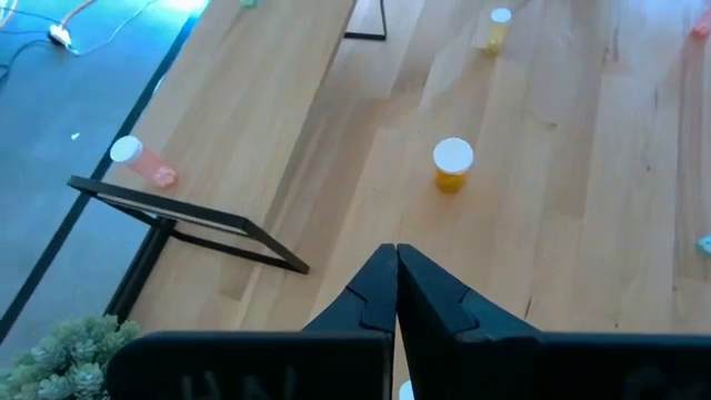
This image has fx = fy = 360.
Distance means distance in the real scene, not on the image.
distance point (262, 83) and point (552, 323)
About 41.3 centimetres, straight-line.
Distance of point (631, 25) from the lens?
Approximately 51.9 centimetres.
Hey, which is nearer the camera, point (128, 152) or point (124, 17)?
It looks like point (128, 152) is nearer.
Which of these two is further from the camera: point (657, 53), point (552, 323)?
Point (657, 53) is more distant.
